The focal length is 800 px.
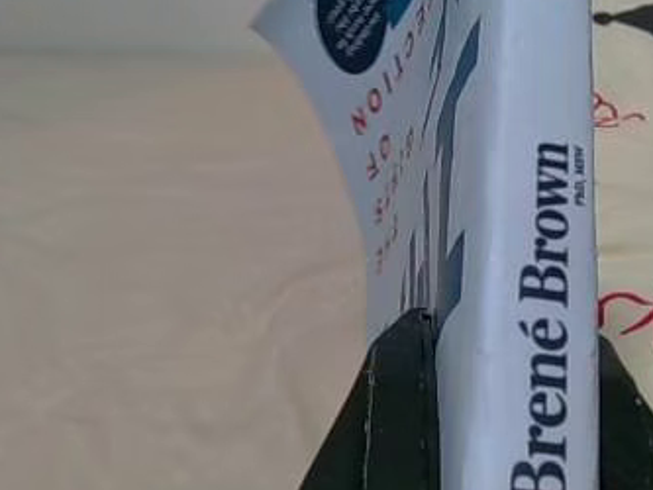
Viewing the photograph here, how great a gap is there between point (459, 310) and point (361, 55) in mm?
147

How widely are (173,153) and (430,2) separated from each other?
662 mm

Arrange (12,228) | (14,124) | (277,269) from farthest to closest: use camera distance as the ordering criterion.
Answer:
(14,124) → (12,228) → (277,269)

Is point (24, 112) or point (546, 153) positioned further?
point (24, 112)

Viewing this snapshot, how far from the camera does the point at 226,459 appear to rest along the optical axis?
45.0 cm

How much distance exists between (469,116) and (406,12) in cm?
11.7

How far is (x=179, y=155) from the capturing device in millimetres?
820

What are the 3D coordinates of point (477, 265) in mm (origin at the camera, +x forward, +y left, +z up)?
(76, -15, -2)

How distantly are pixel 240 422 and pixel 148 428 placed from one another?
0.057 metres

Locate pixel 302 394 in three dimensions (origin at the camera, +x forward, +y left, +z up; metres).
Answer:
(0.482, 0.013, -0.090)

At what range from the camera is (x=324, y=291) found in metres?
0.567

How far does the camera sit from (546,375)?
0.071 meters

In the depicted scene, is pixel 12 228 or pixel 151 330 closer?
pixel 151 330

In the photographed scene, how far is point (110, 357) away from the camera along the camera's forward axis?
0.550 meters

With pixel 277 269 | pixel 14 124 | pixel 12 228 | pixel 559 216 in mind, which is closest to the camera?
pixel 559 216

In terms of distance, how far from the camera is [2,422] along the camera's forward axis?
51.5cm

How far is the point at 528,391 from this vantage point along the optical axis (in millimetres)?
70

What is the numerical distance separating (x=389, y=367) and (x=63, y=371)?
0.501 meters

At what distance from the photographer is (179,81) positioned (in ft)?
3.187

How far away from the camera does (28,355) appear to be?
1.868ft

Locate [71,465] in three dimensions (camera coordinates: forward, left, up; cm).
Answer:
(47.1, 14.5, -12.6)

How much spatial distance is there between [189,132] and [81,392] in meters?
0.392

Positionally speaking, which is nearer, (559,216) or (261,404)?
(559,216)
